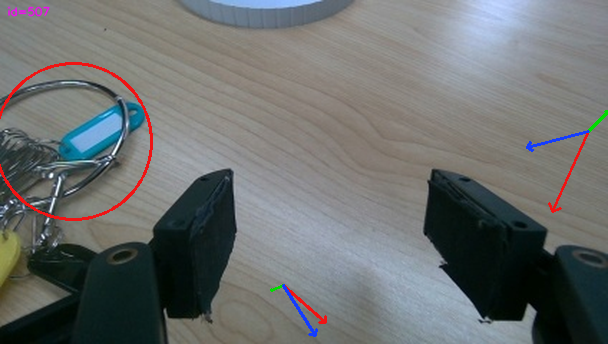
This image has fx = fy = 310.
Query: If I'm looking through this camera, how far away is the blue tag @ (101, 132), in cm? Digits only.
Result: 17.2
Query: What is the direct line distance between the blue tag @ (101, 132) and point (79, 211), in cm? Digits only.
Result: 4.6
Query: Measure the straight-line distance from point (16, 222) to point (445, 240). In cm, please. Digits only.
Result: 18.5
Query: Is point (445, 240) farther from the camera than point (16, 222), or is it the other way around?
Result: point (16, 222)
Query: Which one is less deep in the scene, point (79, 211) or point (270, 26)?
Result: point (79, 211)
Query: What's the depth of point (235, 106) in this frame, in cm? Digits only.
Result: 19.0
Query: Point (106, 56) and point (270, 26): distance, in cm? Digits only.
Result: 11.4
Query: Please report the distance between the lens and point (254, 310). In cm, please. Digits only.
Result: 13.2
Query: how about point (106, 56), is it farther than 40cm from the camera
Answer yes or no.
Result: no
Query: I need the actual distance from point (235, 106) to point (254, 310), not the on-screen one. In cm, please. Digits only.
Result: 11.6
